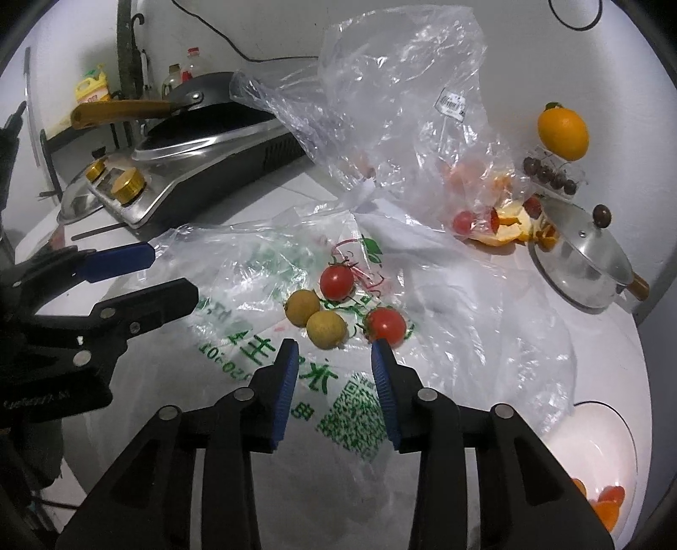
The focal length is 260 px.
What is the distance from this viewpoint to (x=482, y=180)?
0.234 m

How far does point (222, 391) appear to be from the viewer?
0.151m

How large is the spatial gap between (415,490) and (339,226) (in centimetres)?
19.8

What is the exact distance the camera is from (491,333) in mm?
164

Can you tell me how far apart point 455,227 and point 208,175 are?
10.68 inches

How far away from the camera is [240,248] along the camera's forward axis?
220 mm

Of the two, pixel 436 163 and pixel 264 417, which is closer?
pixel 264 417

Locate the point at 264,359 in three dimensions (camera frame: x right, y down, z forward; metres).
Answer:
(-0.049, 0.058, 0.171)

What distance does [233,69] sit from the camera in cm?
48.9

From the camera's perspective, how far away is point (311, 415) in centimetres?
14.6

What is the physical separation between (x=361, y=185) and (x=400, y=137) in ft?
0.296

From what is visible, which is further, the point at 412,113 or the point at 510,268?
the point at 510,268

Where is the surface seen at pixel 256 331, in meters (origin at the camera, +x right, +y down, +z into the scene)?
(-0.058, 0.042, 0.187)

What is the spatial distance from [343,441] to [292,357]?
7.9 cm

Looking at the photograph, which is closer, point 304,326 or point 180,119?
point 304,326

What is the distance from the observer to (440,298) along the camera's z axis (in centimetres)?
18.6

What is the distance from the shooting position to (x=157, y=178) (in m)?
0.214

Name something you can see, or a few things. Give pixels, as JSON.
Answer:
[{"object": "steel pot lid", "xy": [583, 258]}, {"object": "crumpled clear bag", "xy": [405, 105]}, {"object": "white plate", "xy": [600, 440]}, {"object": "flat printed plastic bag", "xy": [268, 357]}]
